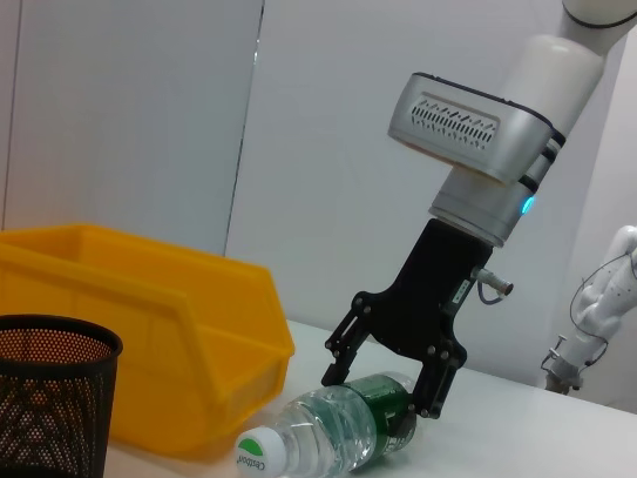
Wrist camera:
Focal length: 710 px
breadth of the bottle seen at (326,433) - 6 cm
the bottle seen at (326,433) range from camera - 46 cm
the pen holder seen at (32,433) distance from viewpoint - 36 cm
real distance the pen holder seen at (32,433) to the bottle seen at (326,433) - 19 cm
